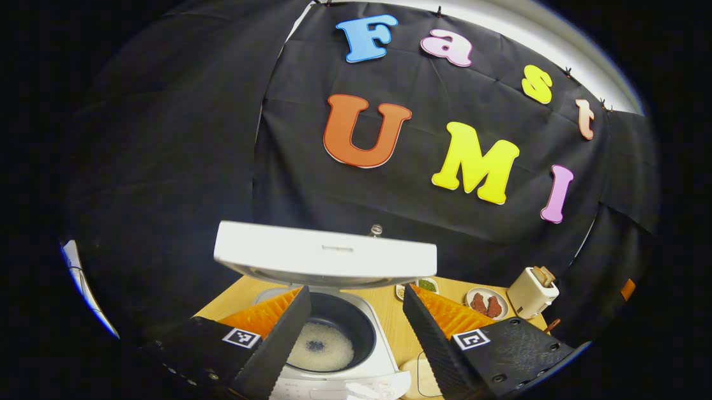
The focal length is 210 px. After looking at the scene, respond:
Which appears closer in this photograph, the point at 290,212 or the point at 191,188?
the point at 191,188

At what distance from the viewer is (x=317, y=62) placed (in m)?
0.633

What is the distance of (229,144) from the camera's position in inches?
24.44

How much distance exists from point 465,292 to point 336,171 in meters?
0.697

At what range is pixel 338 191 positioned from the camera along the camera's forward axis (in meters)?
0.768

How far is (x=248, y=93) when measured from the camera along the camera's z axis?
0.587 meters

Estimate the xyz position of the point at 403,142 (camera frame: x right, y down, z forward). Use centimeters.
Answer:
(17.1, -23.6, 69.3)

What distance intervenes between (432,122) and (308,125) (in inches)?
18.24

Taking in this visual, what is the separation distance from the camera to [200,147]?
20.38 inches

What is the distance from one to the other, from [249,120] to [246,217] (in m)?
0.464

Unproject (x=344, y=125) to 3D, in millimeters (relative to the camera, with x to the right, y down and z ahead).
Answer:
(-44, -310, 705)

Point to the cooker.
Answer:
[334,352]

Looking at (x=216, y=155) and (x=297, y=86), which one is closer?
(x=216, y=155)

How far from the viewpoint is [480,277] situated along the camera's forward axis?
72.6cm

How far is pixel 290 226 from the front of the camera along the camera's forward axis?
837 millimetres

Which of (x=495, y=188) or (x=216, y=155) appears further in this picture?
(x=495, y=188)

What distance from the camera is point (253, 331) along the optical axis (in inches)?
2.93

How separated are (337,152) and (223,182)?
1.498ft
